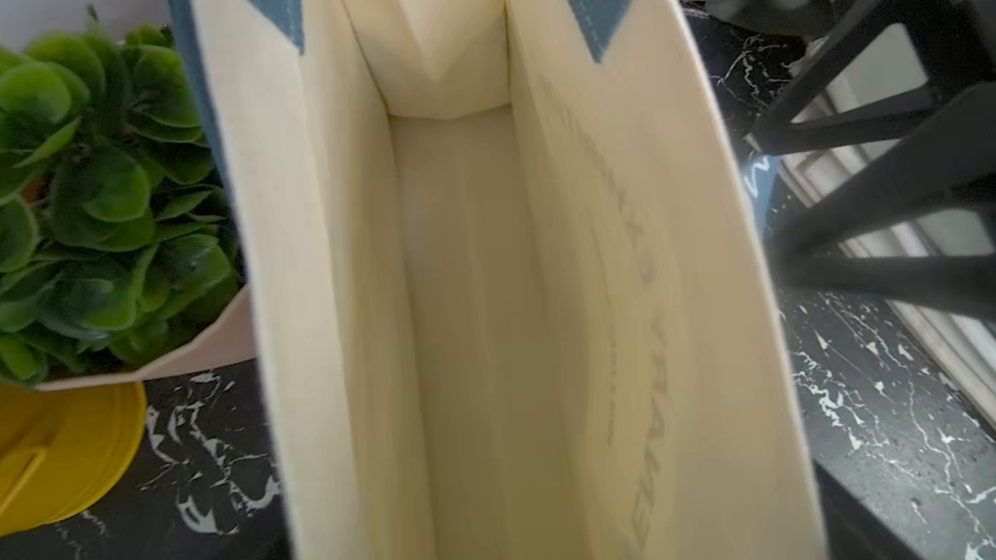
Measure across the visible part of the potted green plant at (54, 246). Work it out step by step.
Physical size ≈ 10.6 cm
Edges: (28, 45), (72, 376)
Size in the image = √((72 − 28)² + (376 − 45)²) = 334 px
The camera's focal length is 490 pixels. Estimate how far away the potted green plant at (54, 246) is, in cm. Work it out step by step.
Depth = focal length × physical size / size in the image = 490 × 10.6 / 334 = 15.6 cm
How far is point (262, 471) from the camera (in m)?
0.28
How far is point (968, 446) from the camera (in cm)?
29.5
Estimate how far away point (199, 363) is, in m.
0.21
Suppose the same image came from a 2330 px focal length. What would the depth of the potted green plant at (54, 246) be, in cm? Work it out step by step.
Depth = focal length × physical size / size in the image = 2330 × 10.6 / 334 = 73.9 cm
